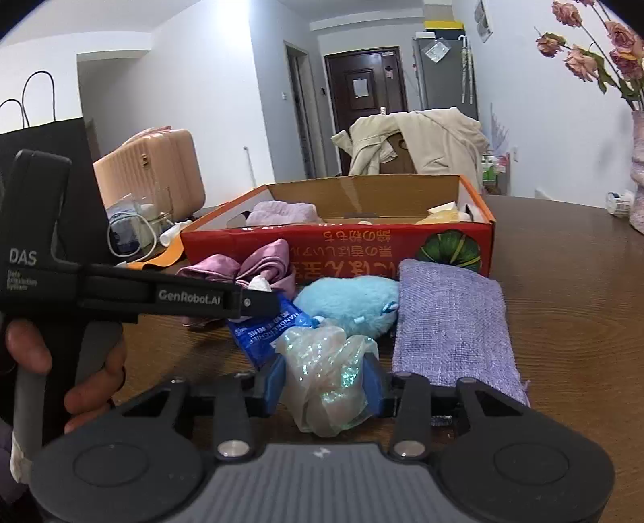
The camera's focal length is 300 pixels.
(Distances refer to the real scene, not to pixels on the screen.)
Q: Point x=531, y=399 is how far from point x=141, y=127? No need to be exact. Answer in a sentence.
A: The actual distance between point x=141, y=127 and point x=531, y=399 is close to 162 inches.
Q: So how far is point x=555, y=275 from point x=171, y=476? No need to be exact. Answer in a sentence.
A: The segment joining point x=555, y=275 and point x=171, y=476 has a length of 14 inches.
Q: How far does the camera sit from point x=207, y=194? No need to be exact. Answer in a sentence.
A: As far as I can tell, point x=207, y=194 is 120 inches from the camera.
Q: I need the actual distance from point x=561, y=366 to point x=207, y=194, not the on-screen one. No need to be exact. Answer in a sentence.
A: The segment joining point x=561, y=366 and point x=207, y=194 has a length of 135 inches.
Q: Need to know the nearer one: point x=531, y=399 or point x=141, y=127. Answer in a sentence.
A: Weighing point x=531, y=399 against point x=141, y=127 for camera distance, the nearer is point x=531, y=399.
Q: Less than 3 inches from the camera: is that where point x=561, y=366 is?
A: no
